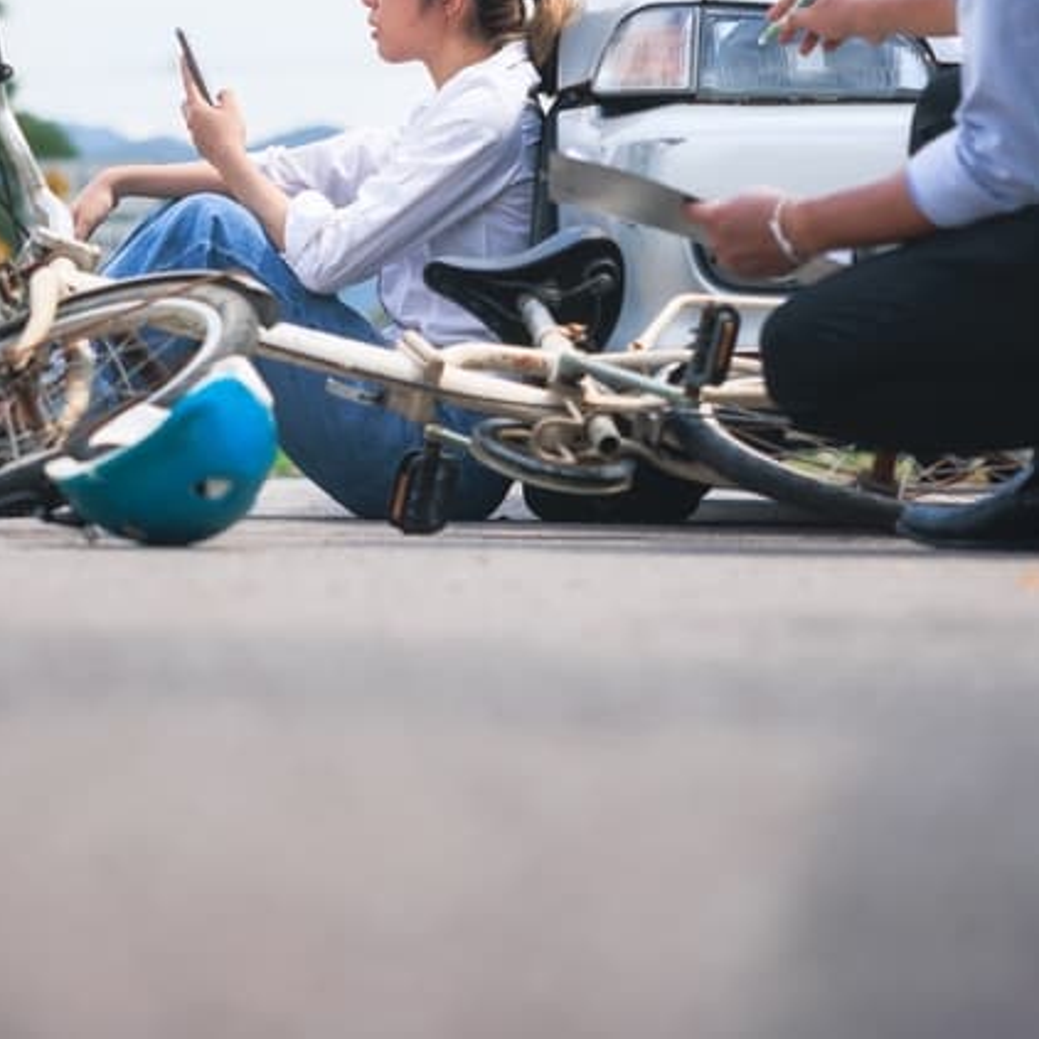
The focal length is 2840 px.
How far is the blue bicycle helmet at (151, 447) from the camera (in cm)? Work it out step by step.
Edges: (67, 510), (274, 399)
Real size: about 34.4 cm
Size in the image = sqrt((274 - 67)^2 + (510 - 399)^2) = 235 px
Depth = focal length * real size / size in the image = 2840 * 34.4 / 235 = 415.7 cm
